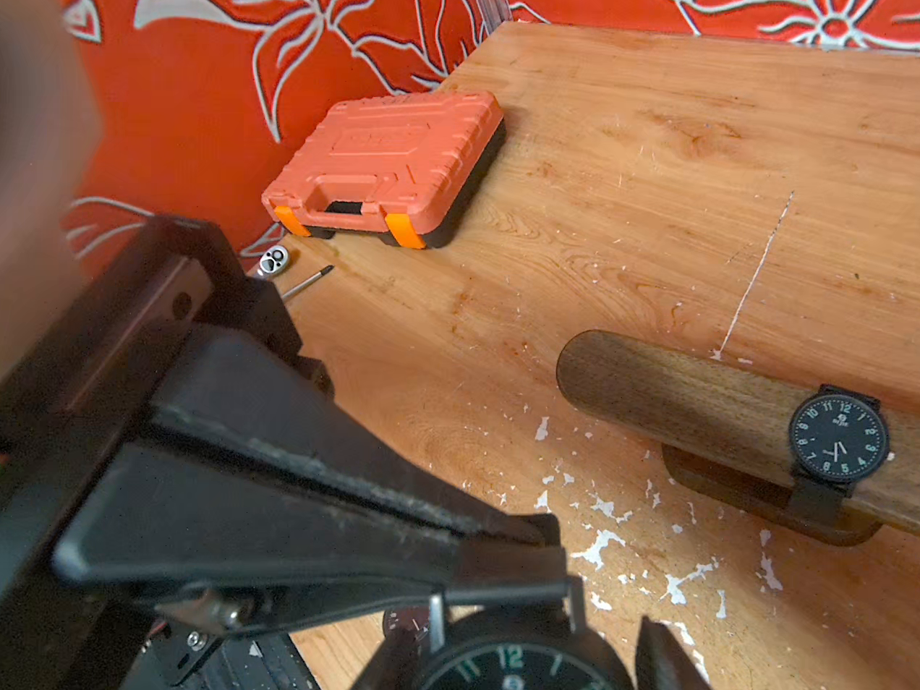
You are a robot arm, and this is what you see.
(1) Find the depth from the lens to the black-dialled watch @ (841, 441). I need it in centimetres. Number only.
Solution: 21.7
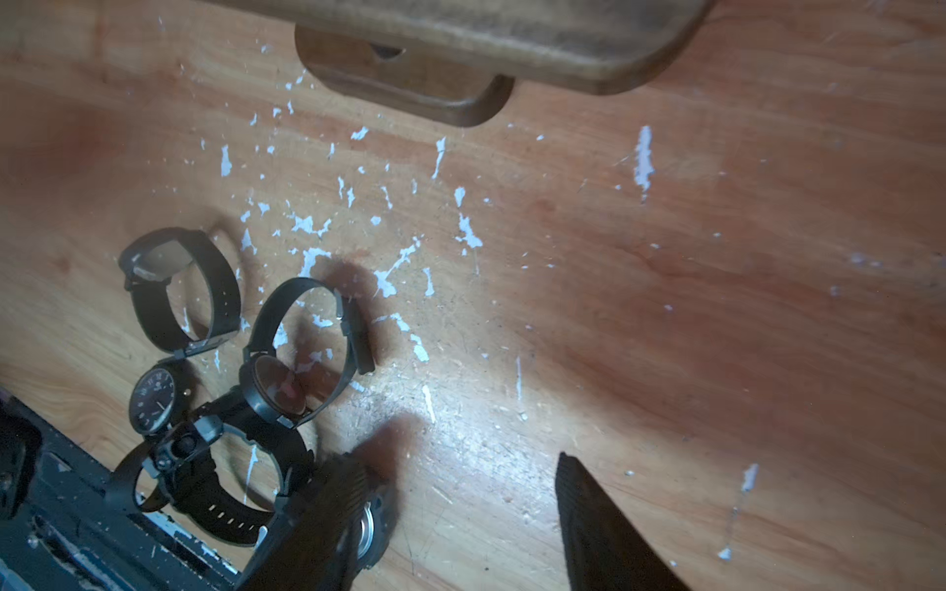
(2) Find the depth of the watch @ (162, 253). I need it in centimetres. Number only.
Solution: 19.9
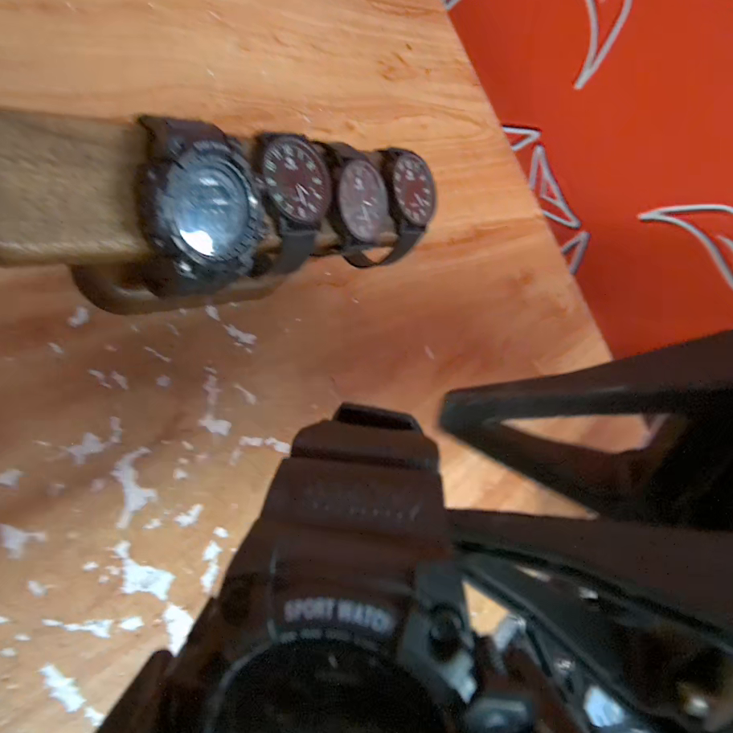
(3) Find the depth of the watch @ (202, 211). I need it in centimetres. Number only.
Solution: 21.6
